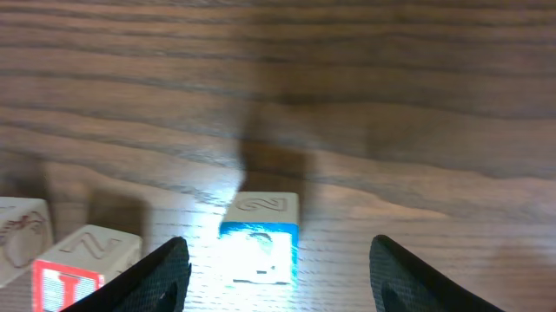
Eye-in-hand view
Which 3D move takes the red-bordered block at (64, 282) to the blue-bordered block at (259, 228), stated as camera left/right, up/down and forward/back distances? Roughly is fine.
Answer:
8 centimetres right; 3 centimetres up; 1 centimetre back
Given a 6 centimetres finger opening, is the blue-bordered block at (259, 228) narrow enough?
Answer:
yes
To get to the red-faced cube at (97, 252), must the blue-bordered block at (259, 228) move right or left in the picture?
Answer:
left
